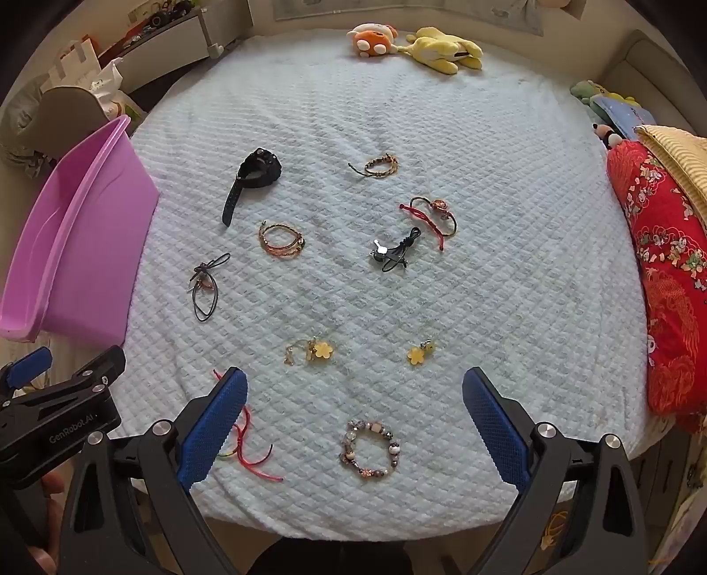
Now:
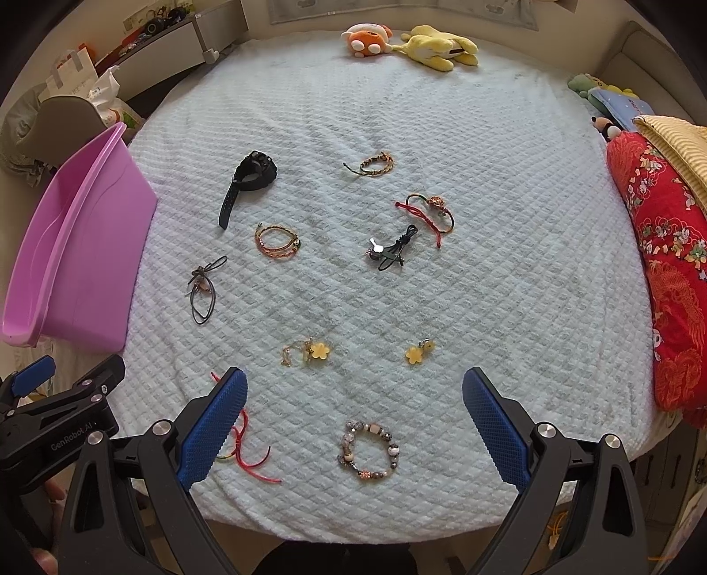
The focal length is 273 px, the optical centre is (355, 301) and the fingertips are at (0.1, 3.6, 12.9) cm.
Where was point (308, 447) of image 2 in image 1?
[310, 446]
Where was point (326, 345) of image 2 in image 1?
[330, 345]
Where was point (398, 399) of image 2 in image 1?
[400, 399]
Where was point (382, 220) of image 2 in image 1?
[387, 221]
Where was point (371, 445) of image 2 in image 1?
[372, 443]
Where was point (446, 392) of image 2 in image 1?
[447, 392]
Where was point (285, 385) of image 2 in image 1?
[288, 384]
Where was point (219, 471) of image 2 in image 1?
[220, 469]
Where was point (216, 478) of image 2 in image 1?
[217, 476]
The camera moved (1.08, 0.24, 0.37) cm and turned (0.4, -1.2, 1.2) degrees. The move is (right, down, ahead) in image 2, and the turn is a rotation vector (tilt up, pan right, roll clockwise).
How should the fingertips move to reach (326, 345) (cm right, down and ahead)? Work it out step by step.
In image 1: (330, 345)
Lens distortion: too large to triangulate
Depth ≈ 30.2 cm
Right of the camera = (x − centre x) × depth ÷ focal length = (326 − 355) × 30.2 ÷ 273 = -3.2 cm
Down from the camera = (y − centre y) × depth ÷ focal length = (345 − 301) × 30.2 ÷ 273 = 4.9 cm
Offset = (right, down, depth) − fingertips = (-3.2, 4.9, 30.2) − (0.1, 3.6, 12.9) = (-3.3, 1.3, 17.3) cm
Between the fingers? no
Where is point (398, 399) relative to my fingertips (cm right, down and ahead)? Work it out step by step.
In image 1: (400, 399)
Lens distortion: small
With the camera's turn undone = (400, 399) rotated by (-0.4, 1.2, -1.2) degrees = (408, 400)
Shift in x = 408 − 398 = 10 px
Pixels from centre = 408 − 355 = 53 px
Depth = (focal length × move right − pixels from centre × move ahead) ÷ shift = (273 × 1.08 − 53 × 0.37) ÷ 10 = (294.84 − 19.61) ÷ 10 = 275.23 ÷ 10 = 27.5 cm
Right of the camera ≈ 4.7 cm
Down from the camera ≈ 10.4 cm
Offset = (right, down, depth) − fingertips = (4.7, 10.4, 27.5) − (0.1, 3.6, 12.9) = (4.6, 6.8, 14.6) cm
Between the fingers? no
